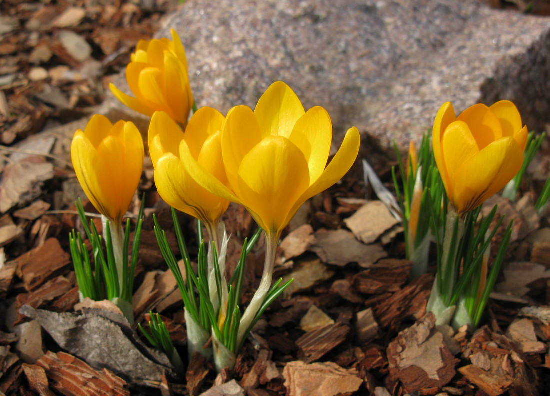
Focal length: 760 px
What's the camera's distance to the yellow crocus flower near x=274, y=167, in mm? Answer in a sentence.
Answer:
From the viewpoint of this photo, the yellow crocus flower near x=274, y=167 is 219 mm away.
Estimate depth: the flower stem near x=262, y=286. Report lengths in mm. Answer in a sentence.
Answer:
The flower stem near x=262, y=286 appears at a camera distance of 263 mm.
Which is nearer to the camera, would you say: the point at x=493, y=174 or the wood chip near x=345, y=249? Answer in a sentence.
Answer:
Between the point at x=493, y=174 and the wood chip near x=345, y=249, the one closer to the camera is the point at x=493, y=174.
i need the depth for the yellow petal near x=108, y=164
Report lengths in mm. Answer in a sentence.
Answer:
The distance between the lens and the yellow petal near x=108, y=164 is 255 mm.
Tell me the distance between the camera and the dried plant debris near x=103, y=342. Report lengths in mm. Answer in a sentence.
Answer:
From where the picture was taken, the dried plant debris near x=103, y=342 is about 288 mm away.
Tell me the distance between the dried plant debris near x=103, y=342 and the yellow crocus flower near x=274, y=167. Report lengths in mm. Answer in a sentence.
Answer:
The actual distance between the dried plant debris near x=103, y=342 and the yellow crocus flower near x=274, y=167 is close to 114 mm.
What's the range from the camera to the point at x=457, y=33, in mm? Answer in a sentence.
Answer:
The point at x=457, y=33 has a depth from the camera of 482 mm.
How far is the point at x=392, y=38 from the yellow petal near x=108, y=164, in mm? Answer in a sentence.
Answer:
Going straight from the point at x=392, y=38 to the yellow petal near x=108, y=164 covers 260 mm.
